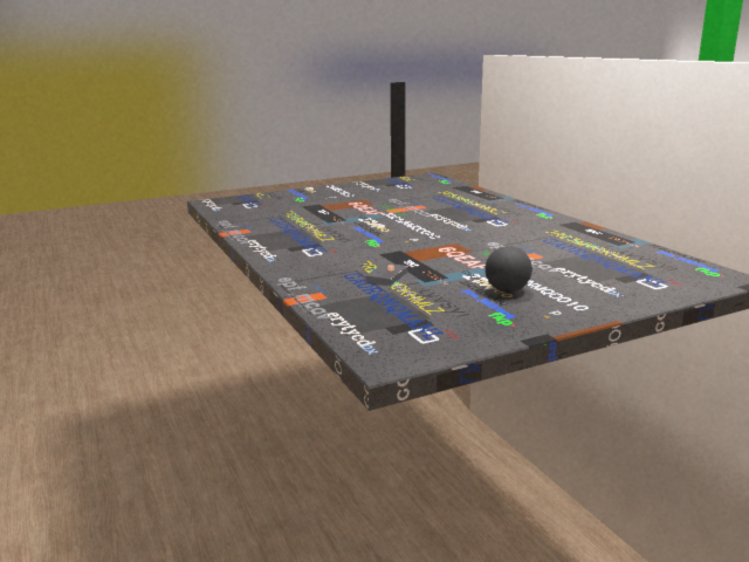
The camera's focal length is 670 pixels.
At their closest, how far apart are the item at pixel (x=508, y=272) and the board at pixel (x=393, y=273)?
133 mm
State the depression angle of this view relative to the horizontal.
20°
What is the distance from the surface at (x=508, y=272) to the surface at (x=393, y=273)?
181 mm
